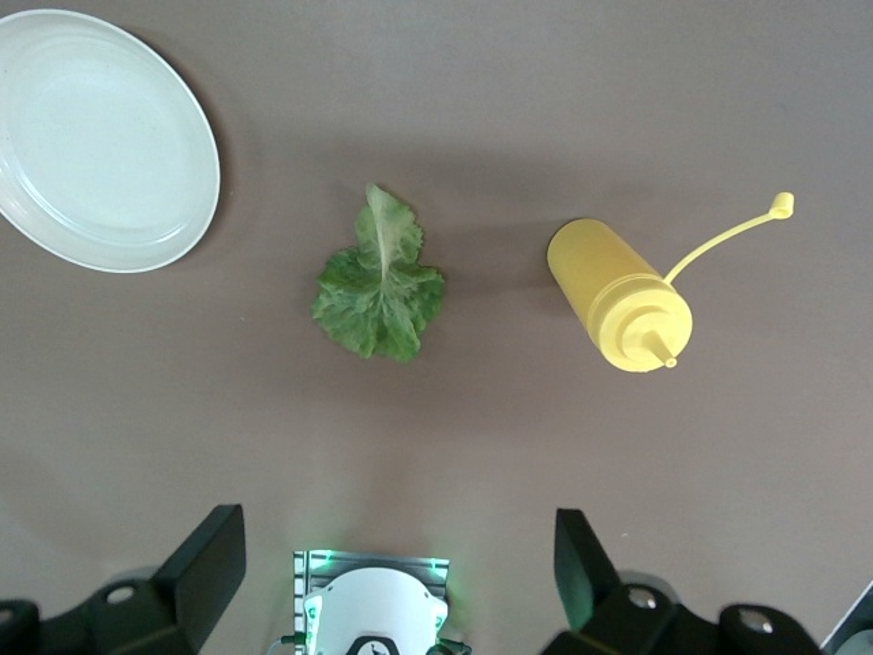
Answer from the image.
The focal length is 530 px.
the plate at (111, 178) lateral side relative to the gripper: Left.
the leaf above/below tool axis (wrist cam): 1.9 inches up.
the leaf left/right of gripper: Left.
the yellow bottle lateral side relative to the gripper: Right.
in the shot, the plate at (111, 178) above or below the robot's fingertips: Above.
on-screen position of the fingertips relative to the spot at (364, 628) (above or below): Above.
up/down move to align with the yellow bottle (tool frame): 1.9 inches up.
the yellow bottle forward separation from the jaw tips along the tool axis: 6.9 inches.
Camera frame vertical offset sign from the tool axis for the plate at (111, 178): Up.
